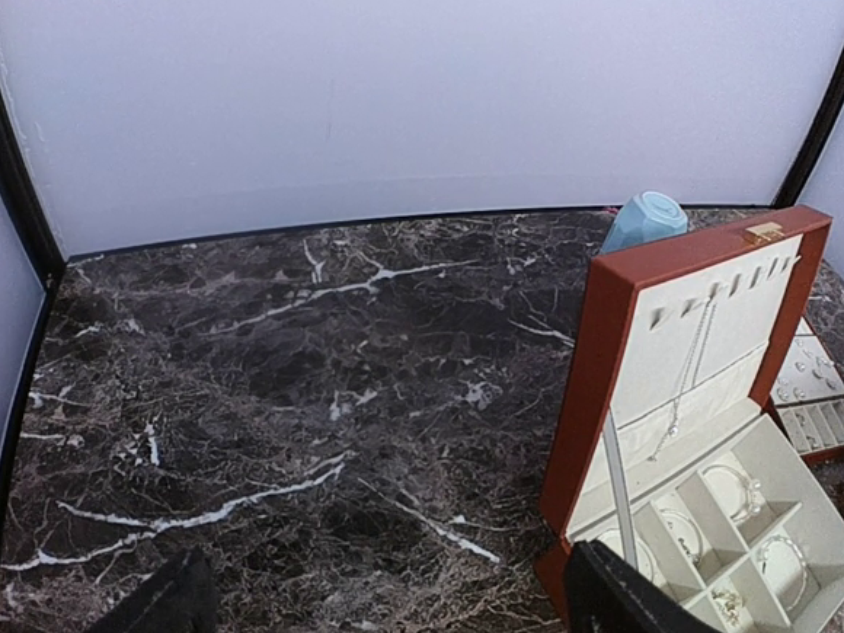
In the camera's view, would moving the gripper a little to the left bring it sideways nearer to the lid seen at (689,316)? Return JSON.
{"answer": "no"}
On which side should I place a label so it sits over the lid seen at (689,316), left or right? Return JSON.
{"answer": "right"}
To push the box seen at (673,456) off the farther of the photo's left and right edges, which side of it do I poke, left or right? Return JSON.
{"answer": "right"}
